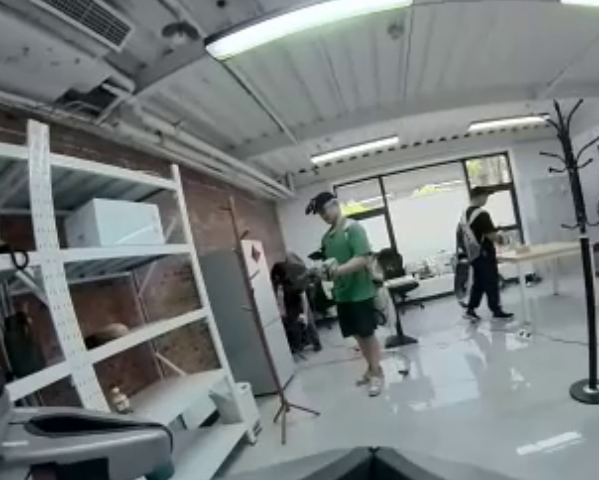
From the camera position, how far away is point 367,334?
7.173ft

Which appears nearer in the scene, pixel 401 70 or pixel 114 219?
pixel 114 219

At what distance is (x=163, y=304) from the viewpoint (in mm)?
2462

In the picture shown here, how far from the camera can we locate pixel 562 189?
395.4 centimetres

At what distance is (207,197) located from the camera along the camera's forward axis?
3.622 metres

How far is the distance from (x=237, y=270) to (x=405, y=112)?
255.3 centimetres

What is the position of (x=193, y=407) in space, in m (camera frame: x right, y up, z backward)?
(-0.934, -1.303, -2.229)

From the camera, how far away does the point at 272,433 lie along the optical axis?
1886 millimetres

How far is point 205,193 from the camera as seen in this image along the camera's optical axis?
3.595 metres

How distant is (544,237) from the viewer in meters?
4.057

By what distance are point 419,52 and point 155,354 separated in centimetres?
327.5

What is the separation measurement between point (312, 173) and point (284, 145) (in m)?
1.589

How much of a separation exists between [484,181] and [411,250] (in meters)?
1.765

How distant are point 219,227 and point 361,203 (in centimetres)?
249.2

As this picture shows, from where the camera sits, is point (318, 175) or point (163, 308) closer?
point (163, 308)

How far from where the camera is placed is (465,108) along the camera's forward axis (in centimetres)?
316.2

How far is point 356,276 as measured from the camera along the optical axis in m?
2.199

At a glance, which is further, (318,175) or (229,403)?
(318,175)

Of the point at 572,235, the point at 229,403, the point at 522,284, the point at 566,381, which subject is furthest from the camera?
the point at 572,235

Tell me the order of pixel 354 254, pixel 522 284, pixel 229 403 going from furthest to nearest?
pixel 522 284 → pixel 354 254 → pixel 229 403

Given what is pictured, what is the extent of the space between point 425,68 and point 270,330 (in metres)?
2.968

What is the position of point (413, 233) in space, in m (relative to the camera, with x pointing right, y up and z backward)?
(1.902, 0.170, -4.880)

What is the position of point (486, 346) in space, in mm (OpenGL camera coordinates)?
(1664, -909, -2203)
